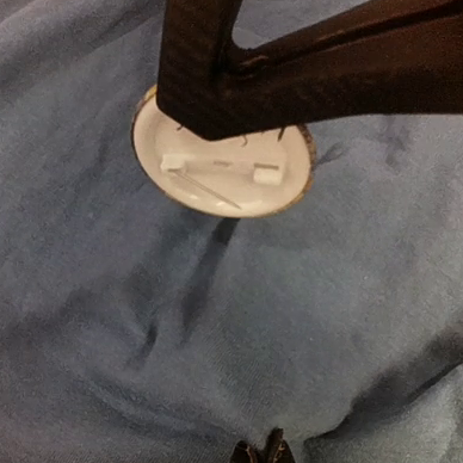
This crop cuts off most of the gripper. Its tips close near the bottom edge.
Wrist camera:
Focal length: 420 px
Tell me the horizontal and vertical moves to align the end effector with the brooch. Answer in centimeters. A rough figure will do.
left 1, up 6
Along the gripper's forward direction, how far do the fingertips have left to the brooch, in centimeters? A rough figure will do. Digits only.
3
